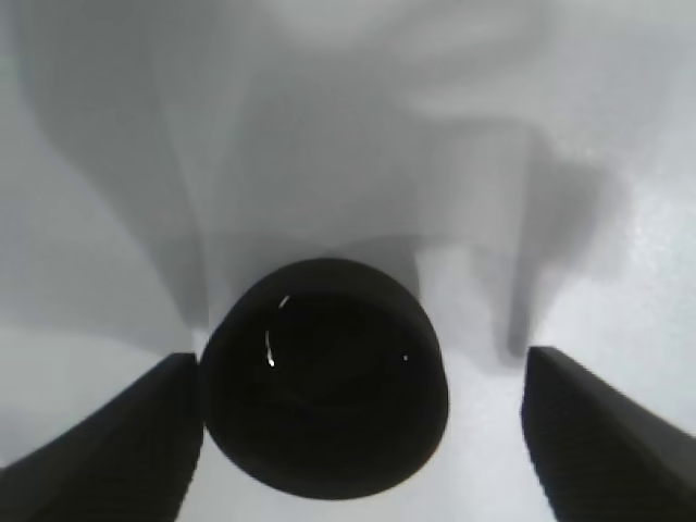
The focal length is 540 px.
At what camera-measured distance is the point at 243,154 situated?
128mm

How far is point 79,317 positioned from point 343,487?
85 millimetres

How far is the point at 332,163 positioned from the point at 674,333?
0.096 m

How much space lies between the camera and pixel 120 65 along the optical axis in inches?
4.81

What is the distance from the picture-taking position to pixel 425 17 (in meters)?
0.114

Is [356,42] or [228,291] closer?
[356,42]

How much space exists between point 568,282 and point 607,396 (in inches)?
1.66

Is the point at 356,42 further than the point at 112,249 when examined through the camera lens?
No

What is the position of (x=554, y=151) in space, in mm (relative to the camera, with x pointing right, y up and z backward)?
(46, 20, -123)

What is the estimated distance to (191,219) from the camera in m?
0.135

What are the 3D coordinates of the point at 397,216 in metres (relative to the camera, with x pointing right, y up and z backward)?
(0.012, 0.006, -0.131)

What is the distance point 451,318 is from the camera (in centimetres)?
14.1

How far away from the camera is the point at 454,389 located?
0.102 metres

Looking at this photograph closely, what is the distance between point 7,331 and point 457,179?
0.129 meters

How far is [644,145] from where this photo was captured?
0.399 feet

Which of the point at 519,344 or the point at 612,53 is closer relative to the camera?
the point at 612,53

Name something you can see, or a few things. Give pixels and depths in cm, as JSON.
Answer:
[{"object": "teacup", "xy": [325, 381], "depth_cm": 12.8}]

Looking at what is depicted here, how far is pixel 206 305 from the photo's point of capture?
5.67 inches
